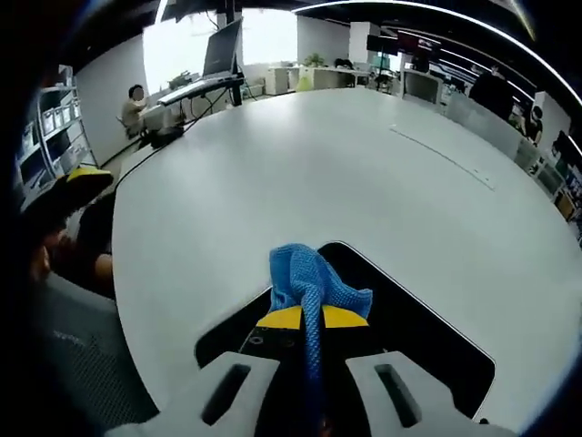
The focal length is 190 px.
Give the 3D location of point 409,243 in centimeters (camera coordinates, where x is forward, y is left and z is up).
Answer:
(17.2, -10.8, -2.3)

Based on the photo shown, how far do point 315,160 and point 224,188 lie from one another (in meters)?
0.135

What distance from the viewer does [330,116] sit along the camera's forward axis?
432 mm

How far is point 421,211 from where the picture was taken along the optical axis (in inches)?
7.95

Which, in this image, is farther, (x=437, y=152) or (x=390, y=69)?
(x=390, y=69)

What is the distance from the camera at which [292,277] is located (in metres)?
0.124

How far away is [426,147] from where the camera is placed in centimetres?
34.6

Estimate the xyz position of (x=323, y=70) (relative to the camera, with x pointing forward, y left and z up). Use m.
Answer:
(2.977, -0.411, 3.021)

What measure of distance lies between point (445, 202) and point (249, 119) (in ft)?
1.495

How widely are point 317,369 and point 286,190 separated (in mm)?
188

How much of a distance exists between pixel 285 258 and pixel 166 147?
0.442 meters

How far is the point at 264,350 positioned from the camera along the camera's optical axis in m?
0.063

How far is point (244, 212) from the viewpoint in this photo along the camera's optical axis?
0.659ft

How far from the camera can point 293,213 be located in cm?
20.0

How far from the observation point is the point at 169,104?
41.9cm

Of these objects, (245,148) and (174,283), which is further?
(245,148)

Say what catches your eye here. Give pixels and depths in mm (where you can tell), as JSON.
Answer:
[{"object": "mirror", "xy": [427, 339]}, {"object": "cloth", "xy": [309, 276], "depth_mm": 119}]

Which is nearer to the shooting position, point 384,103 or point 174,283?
point 174,283
